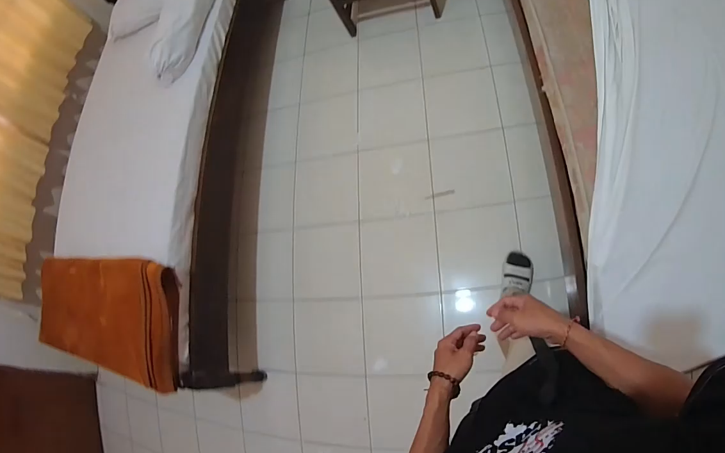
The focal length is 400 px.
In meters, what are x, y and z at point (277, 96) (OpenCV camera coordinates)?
(-0.435, -0.634, 1.871)

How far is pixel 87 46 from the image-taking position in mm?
1928

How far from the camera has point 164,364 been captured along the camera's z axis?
1.117 meters

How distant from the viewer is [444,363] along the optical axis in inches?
22.93

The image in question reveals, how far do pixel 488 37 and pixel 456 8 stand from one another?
0.258m

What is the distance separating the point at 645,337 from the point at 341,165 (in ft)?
4.329

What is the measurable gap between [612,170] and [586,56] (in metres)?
0.336

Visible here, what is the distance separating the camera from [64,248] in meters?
1.524

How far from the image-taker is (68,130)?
1.985m

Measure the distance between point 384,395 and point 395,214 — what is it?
70.2 cm

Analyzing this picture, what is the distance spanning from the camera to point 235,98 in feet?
5.273

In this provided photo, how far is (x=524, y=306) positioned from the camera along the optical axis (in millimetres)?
555

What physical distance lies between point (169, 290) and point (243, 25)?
4.016 feet

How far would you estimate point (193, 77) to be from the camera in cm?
140.5

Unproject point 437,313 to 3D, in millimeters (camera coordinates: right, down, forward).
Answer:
(260, 314, 1369)

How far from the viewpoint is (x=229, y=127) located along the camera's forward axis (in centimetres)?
153.1

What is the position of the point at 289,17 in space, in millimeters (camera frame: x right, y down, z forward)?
(-451, -1182, 2033)

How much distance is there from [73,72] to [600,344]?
2.850m
